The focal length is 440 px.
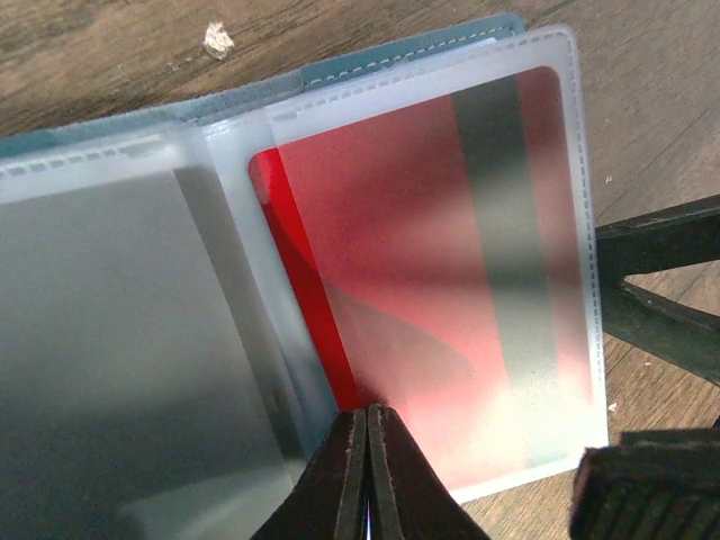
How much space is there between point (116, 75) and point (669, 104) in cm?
16.5

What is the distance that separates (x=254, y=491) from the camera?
87mm

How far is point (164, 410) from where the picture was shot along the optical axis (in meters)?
0.073

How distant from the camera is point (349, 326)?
8.6 cm

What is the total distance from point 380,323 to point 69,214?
0.055m

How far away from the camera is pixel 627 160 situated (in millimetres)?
140

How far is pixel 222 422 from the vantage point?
3.13 inches

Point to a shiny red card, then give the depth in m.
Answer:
(417, 258), 0.085 m

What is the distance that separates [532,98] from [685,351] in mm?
64

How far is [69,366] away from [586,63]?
0.143 m

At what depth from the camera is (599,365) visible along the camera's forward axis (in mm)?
101

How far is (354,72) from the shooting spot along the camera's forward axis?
0.281 feet

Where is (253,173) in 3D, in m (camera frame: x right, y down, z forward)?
(-0.018, -0.017, 0.073)

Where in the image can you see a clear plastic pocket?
[570,225]

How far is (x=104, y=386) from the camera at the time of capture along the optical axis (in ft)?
0.217

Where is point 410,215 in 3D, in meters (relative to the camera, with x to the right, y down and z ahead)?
(0.008, -0.011, 0.082)
